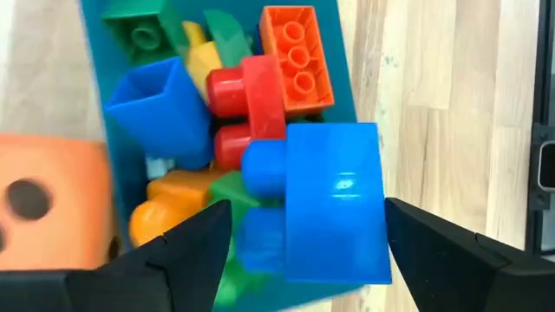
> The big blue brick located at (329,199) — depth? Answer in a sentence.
The image puts the big blue brick located at (329,199) at a depth of 10.7 cm.
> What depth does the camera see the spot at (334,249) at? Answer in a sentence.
Relative to the camera, the spot at (334,249) sits at a depth of 10.2 cm.
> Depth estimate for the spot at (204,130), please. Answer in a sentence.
The spot at (204,130) lies at roughly 14.9 cm from the camera.
